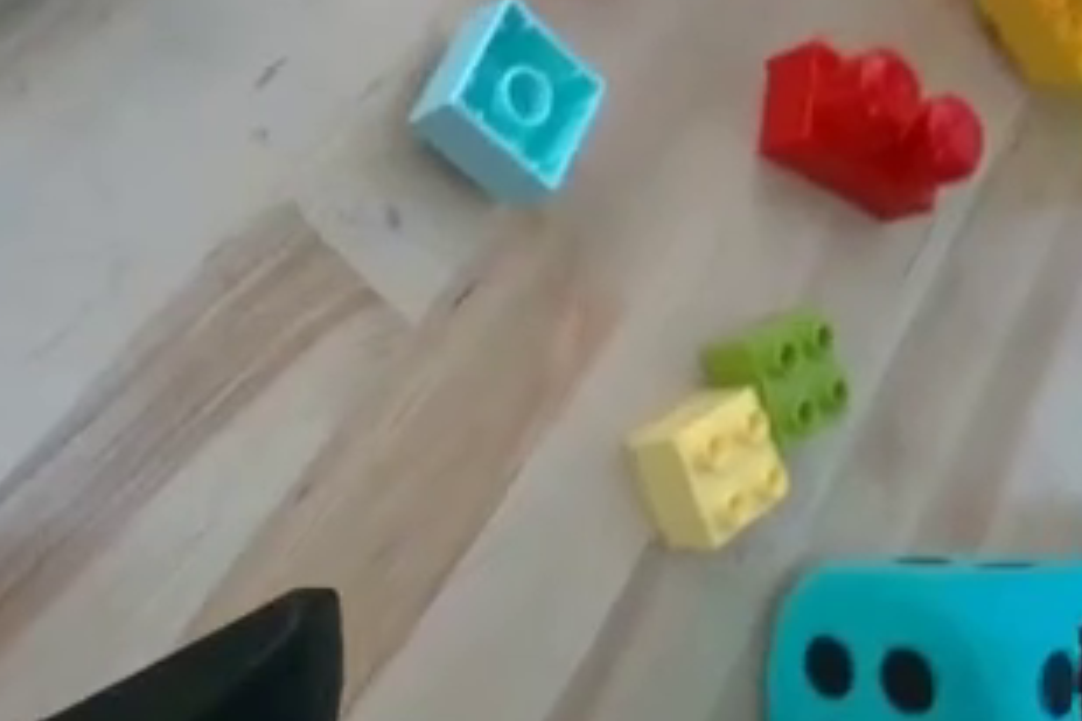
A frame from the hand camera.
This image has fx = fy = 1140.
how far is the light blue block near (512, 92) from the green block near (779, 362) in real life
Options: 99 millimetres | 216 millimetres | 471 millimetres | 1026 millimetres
99 millimetres
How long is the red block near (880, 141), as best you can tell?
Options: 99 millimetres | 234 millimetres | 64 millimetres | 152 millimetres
64 millimetres
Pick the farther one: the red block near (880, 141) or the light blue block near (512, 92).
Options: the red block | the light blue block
the red block
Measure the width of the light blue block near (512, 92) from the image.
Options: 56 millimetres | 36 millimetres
36 millimetres
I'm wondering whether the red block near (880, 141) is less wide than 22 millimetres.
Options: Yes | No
No
